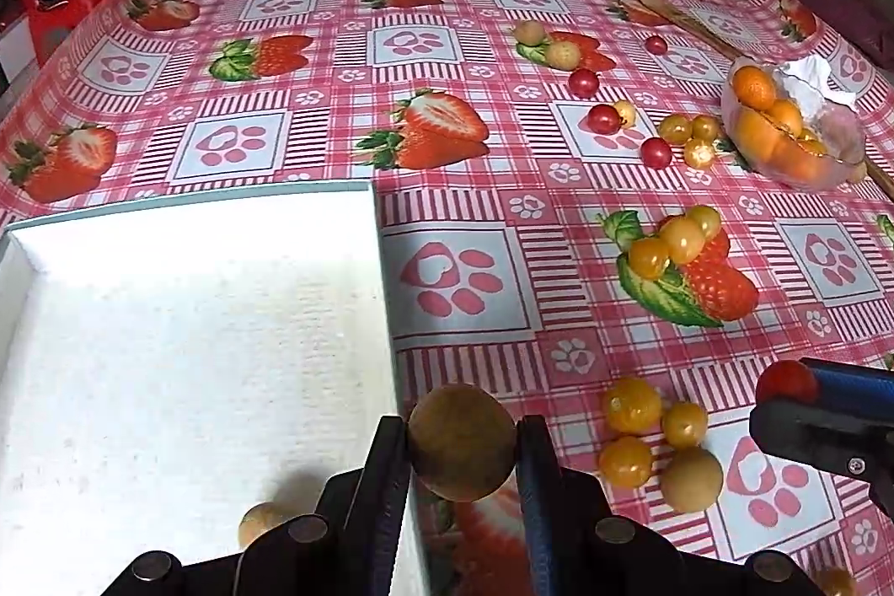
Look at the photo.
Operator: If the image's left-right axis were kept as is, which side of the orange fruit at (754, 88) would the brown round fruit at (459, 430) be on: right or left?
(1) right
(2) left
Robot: 2
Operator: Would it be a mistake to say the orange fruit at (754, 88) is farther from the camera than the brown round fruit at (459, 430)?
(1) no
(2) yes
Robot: 1
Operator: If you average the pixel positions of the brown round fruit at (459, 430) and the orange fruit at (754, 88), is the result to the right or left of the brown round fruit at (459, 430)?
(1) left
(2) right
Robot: 2
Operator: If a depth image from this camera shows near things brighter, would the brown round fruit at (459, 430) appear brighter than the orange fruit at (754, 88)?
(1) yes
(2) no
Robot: 1
